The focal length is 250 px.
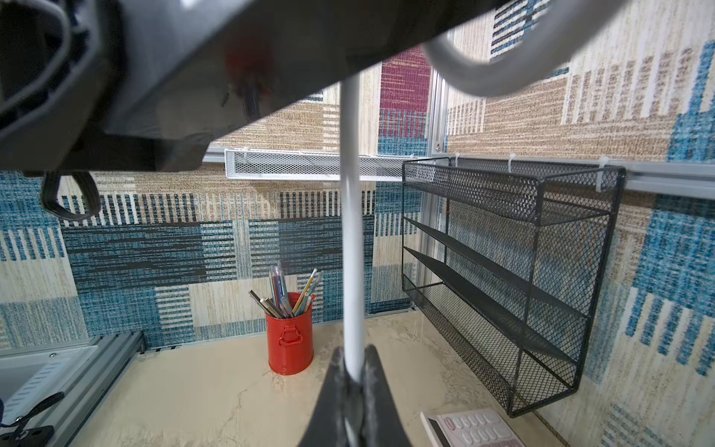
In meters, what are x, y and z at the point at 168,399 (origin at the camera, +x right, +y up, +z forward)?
(-0.322, -0.291, 0.438)

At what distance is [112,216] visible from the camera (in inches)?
20.90

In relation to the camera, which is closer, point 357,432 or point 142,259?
point 357,432

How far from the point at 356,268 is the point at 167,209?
24.64 inches

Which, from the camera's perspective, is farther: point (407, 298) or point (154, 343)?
point (407, 298)

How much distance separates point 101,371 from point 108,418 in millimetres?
127

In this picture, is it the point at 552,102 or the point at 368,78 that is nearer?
the point at 552,102

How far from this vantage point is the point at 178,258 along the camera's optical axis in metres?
0.585

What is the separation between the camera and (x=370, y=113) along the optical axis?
620 millimetres

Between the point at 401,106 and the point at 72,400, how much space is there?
840mm

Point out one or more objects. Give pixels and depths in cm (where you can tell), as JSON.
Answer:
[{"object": "red pencil cup", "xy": [289, 336], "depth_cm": 47.4}, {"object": "cord", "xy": [352, 232]}, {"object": "calculator", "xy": [476, 425], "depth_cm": 38.4}]

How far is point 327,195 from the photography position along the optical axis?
2.099ft

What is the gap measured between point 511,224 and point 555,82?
0.224 metres

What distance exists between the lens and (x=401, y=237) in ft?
2.384

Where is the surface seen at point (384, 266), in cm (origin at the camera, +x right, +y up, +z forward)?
(9.0, -12.3, 73.1)

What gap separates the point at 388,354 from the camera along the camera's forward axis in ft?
1.785

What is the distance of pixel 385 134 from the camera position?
64.3 cm

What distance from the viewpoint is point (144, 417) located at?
0.407 metres
